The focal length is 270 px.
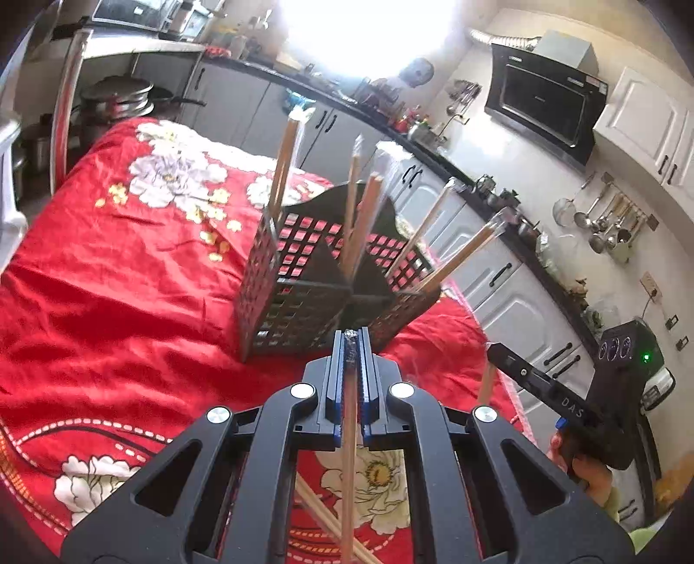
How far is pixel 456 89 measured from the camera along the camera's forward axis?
1.724 meters

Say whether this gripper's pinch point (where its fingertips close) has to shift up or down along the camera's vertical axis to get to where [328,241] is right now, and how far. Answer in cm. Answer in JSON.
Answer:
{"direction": "up", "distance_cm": 6.9}

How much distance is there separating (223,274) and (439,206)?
24.8cm

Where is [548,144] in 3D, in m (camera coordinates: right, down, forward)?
(1.209, -0.796, 1.110)

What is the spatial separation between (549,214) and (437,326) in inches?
52.71

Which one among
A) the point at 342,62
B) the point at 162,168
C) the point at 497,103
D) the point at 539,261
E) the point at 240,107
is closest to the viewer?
the point at 162,168

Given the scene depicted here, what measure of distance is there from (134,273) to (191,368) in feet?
0.384

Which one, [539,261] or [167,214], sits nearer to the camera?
[167,214]

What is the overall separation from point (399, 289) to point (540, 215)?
144.4cm

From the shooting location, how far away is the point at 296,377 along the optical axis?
0.235 m

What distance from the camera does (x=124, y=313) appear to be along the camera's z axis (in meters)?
0.169

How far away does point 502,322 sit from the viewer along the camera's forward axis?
2.958 ft

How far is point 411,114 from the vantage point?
5.423 feet

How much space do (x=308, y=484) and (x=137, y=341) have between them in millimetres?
181

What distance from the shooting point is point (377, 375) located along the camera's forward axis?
0.087 m

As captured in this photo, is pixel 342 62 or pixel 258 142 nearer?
pixel 258 142

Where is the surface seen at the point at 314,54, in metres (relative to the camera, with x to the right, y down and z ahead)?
(-0.230, -1.628, 1.438)

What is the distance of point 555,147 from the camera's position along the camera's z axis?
1060mm

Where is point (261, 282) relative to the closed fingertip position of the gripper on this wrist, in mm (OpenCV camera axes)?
(-61, -31, 58)

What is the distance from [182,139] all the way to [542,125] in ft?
5.813

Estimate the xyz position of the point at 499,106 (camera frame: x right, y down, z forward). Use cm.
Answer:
(105.6, -118.2, 134.2)

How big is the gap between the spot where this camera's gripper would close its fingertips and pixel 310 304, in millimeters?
76

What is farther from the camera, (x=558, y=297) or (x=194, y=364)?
(x=558, y=297)

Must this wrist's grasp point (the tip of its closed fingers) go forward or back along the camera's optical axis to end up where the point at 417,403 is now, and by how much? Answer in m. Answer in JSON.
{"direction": "back", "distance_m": 0.061}

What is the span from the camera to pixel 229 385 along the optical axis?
0.641ft

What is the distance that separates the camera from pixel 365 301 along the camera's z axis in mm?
224

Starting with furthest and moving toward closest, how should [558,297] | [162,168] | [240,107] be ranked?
[240,107] → [558,297] → [162,168]
